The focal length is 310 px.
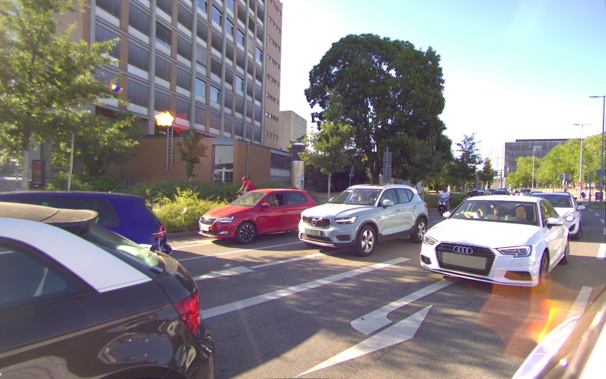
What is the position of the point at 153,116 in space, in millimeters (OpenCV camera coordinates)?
(-15603, -7166, 33723)

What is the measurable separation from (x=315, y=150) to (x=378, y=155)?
21.0 meters

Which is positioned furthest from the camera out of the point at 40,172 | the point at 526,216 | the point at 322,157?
the point at 40,172

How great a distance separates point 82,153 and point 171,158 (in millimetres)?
7897

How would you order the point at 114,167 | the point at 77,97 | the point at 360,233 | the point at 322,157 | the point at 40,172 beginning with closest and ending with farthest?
the point at 360,233
the point at 77,97
the point at 322,157
the point at 40,172
the point at 114,167

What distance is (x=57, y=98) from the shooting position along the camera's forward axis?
7.92 m

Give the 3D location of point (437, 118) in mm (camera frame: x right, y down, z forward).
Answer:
(14732, -6916, 33348)

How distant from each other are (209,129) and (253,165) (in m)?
16.9

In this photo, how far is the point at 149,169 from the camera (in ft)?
95.5

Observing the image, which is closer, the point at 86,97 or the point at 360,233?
the point at 360,233

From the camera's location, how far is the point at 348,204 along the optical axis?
7618 millimetres

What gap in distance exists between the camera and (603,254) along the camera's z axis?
23.8 feet

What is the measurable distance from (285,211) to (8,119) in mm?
6892

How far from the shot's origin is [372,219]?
23.5 feet

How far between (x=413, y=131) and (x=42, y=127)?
32.6 metres

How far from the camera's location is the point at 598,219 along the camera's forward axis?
630 inches

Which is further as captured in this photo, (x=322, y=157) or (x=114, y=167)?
(x=114, y=167)

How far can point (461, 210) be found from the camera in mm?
6190

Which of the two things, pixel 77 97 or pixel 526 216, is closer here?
pixel 526 216

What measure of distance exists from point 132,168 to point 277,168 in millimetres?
14482

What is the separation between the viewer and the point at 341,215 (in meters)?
6.89

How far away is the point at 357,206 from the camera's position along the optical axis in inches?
287

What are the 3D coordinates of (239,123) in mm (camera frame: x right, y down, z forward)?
(-9779, -9745, 51170)
